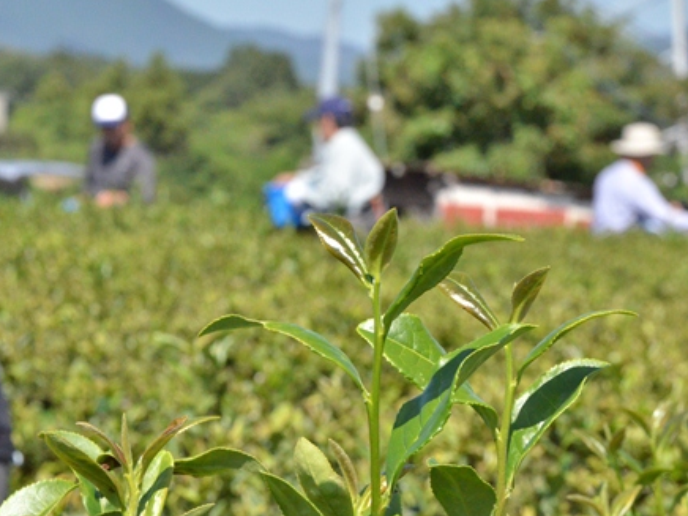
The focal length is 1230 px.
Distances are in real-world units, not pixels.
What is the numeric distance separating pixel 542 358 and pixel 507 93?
28.2m

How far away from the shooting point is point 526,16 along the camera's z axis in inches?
1412

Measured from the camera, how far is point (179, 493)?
2.50 metres

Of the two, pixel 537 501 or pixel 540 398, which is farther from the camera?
pixel 537 501

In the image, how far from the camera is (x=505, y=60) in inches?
1240

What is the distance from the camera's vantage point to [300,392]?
3.36 metres

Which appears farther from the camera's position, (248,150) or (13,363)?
(248,150)

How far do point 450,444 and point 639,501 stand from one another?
490mm

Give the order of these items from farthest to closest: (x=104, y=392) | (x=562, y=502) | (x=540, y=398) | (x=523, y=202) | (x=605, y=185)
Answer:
(x=523, y=202)
(x=605, y=185)
(x=104, y=392)
(x=562, y=502)
(x=540, y=398)

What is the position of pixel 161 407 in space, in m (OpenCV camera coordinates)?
(-0.46, 0.38, 3.12)

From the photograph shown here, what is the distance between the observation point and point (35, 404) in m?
3.34

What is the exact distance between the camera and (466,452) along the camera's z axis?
116 inches

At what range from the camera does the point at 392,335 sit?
115 centimetres

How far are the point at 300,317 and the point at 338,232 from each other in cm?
280

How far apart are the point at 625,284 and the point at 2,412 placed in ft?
13.1

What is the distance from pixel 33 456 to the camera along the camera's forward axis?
3.06m

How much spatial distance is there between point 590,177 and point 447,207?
13.0 meters

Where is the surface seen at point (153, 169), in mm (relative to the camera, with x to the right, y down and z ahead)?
(-1300, -605, 8444)

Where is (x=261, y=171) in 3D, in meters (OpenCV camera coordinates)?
(-2.98, -3.12, 44.27)

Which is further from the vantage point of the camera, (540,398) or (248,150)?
(248,150)

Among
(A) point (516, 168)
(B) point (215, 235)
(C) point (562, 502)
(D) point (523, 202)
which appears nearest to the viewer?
(C) point (562, 502)

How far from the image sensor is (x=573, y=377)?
116 cm

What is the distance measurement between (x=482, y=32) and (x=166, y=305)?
1150 inches
